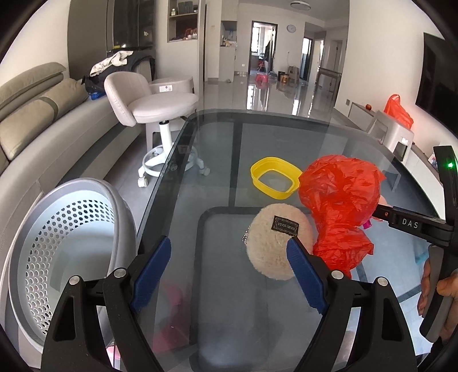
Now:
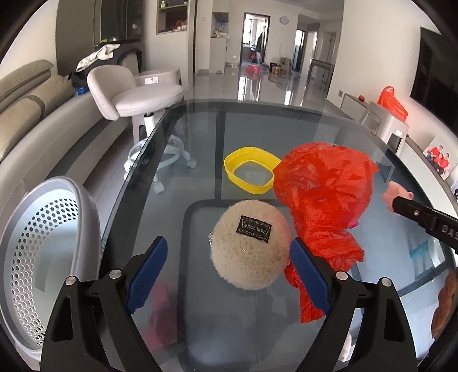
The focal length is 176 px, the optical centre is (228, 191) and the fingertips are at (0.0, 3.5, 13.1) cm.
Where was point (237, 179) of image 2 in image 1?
[262, 185]
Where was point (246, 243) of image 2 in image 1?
[280, 238]
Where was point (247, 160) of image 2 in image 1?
[269, 169]
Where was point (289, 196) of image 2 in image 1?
[312, 200]
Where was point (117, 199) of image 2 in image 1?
[149, 202]
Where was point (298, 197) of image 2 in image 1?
[319, 201]
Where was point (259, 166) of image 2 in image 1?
[280, 174]
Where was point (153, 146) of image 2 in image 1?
[177, 153]
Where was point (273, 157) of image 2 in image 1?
[293, 166]
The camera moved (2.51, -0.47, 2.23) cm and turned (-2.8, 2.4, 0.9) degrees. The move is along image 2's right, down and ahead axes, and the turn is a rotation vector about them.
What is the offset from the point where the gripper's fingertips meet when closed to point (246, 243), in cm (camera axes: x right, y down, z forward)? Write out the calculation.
In image 1: (280, 238)
Lens distortion: too large to triangulate
Estimated depth ≈ 11.7 cm
Right of the camera = (x − centre x) × depth ÷ focal length = (246 − 228) × 11.7 ÷ 176 = 1.2 cm
Down from the camera = (y − centre y) × depth ÷ focal length = (243 − 191) × 11.7 ÷ 176 = 3.5 cm
From the fingertips = (right, down, depth) − fingertips = (1.2, 3.5, 11.7) − (0.0, 3.5, 13.1) = (1.2, 0.0, -1.4) cm
If I closed now, would that point be between the fingertips? yes
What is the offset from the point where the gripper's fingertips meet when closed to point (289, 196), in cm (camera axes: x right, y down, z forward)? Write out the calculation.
In image 1: (312, 200)
Lens distortion: too large to triangulate
Estimated depth ≈ 14.7 cm
Right of the camera ≈ 5.3 cm
Down from the camera ≈ 0.4 cm
From the fingertips = (right, down, depth) − fingertips = (5.3, 0.4, 14.7) − (0.0, 3.5, 13.1) = (5.3, -3.1, 1.6) cm
If I closed now, would that point be between the fingertips? no
